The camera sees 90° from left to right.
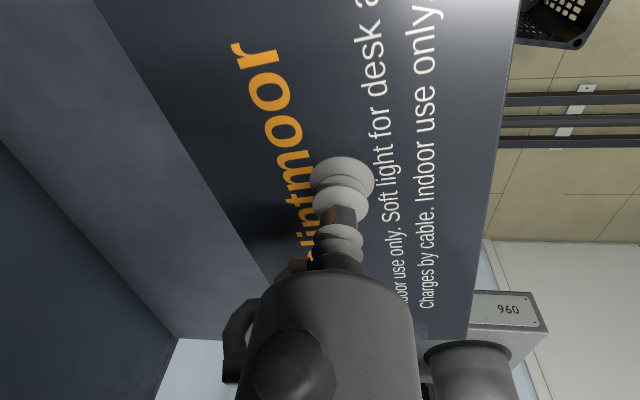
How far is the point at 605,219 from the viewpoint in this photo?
1.695 m

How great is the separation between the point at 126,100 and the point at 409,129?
227 mm

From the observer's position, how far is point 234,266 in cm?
38.3

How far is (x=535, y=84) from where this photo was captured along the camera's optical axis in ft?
4.087

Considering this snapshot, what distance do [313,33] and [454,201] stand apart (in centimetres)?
8.0

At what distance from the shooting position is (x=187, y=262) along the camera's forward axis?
38.6 cm

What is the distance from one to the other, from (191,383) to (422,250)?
809 millimetres

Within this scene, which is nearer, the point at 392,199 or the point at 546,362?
the point at 392,199

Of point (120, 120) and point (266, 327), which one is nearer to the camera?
point (266, 327)

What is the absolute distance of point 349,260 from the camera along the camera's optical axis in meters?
0.089

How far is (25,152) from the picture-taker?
28.5cm

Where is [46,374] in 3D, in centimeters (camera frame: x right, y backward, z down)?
(-27.8, -32.6, 17.7)

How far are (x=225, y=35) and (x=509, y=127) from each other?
5.020ft

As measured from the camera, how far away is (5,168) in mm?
286

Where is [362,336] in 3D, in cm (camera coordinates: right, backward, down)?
(0.8, -6.1, 2.6)

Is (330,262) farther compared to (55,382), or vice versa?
(55,382)

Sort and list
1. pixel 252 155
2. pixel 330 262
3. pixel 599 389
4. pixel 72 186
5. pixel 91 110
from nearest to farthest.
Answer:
1. pixel 330 262
2. pixel 252 155
3. pixel 91 110
4. pixel 72 186
5. pixel 599 389

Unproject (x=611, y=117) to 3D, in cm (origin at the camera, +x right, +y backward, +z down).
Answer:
(116.8, -128.3, -33.1)

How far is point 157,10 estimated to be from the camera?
0.285ft

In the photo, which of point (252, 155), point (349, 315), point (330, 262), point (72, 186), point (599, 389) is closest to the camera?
point (349, 315)

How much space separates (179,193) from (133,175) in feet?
0.138

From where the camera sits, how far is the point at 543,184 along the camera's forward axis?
1.573m

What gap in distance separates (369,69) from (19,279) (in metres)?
0.376
